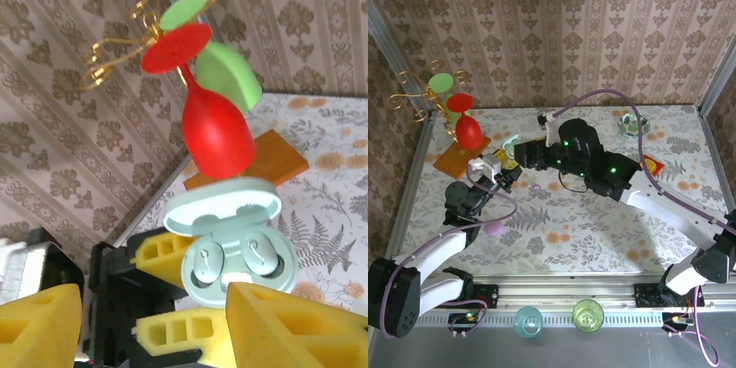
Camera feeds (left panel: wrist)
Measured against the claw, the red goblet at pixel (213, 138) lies right.
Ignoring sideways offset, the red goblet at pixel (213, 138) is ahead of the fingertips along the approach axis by 10.3 inches.
